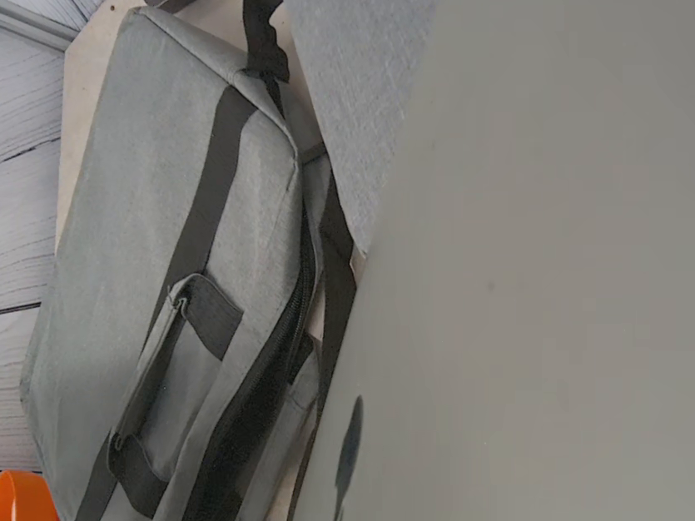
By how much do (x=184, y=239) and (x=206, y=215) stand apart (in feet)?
0.102

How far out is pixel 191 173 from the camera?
403 mm

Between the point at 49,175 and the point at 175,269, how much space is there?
52.1cm

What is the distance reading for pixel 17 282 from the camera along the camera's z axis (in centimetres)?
77.5

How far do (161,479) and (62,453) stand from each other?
18.1 cm

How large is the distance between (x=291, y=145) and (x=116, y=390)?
0.831ft

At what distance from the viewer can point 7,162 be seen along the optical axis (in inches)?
31.42

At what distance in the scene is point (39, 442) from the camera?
1.912 ft

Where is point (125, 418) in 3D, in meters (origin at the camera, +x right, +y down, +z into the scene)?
(-0.174, 0.117, 0.439)

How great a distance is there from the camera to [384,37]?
0.756 feet

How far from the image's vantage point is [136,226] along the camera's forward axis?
1.503 feet

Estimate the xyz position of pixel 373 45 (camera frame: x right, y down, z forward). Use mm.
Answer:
(11, -80, 235)

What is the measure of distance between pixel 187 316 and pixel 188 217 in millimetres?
65

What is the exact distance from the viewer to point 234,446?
0.384 meters

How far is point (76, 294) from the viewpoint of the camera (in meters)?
0.543

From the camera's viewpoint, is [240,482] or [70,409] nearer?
[240,482]

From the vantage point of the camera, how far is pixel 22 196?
800 millimetres

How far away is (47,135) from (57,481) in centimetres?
49.2

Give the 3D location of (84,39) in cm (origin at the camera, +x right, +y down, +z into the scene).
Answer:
(-34.6, -26.8, 78.6)
